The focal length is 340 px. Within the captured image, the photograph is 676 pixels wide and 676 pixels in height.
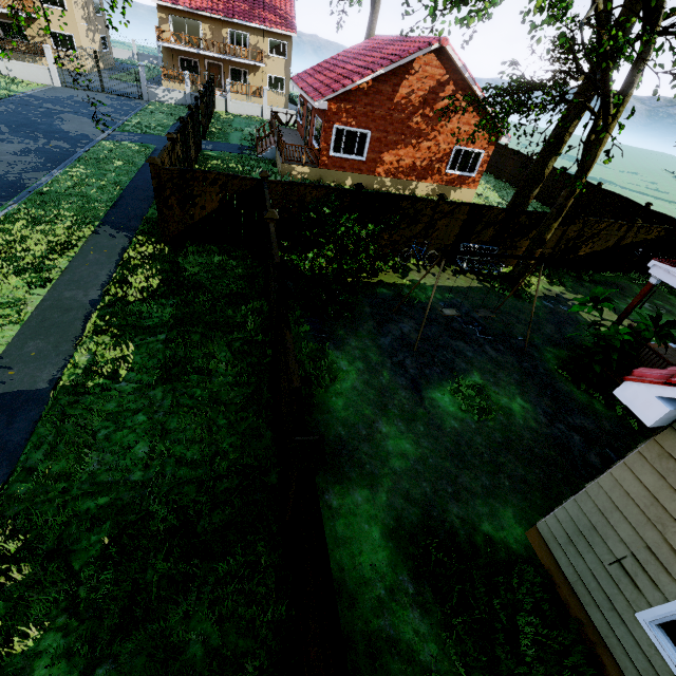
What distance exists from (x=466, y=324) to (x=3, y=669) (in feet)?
35.6

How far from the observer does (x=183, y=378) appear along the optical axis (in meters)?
6.95

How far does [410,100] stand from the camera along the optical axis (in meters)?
17.0

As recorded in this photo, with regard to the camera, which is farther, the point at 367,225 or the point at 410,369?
the point at 367,225

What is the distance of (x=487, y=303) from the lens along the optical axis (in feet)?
38.1

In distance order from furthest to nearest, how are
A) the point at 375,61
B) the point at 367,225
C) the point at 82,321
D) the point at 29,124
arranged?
the point at 29,124 → the point at 375,61 → the point at 367,225 → the point at 82,321

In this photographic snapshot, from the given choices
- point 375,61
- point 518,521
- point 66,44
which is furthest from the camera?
point 66,44

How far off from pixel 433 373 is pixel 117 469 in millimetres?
6713

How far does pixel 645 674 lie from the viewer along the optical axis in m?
3.99

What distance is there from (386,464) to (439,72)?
18.9 meters

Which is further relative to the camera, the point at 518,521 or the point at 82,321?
the point at 82,321

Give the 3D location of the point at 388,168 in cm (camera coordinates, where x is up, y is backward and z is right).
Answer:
(953, -1900, 282)

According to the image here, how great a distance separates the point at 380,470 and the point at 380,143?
1761 centimetres

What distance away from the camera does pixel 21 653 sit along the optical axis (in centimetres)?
369

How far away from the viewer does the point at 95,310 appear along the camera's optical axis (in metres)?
8.16

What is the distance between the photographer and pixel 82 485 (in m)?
5.15

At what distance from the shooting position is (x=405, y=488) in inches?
230

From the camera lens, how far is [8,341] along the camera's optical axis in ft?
23.0

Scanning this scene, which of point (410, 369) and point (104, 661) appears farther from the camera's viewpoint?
point (410, 369)

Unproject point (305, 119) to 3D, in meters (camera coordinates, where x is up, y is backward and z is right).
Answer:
(13.92, -21.58, -2.06)

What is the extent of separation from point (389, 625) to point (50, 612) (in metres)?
4.15

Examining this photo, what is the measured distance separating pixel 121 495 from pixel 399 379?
5671 millimetres

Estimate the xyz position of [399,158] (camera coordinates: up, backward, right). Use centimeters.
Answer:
(995, -1878, 343)
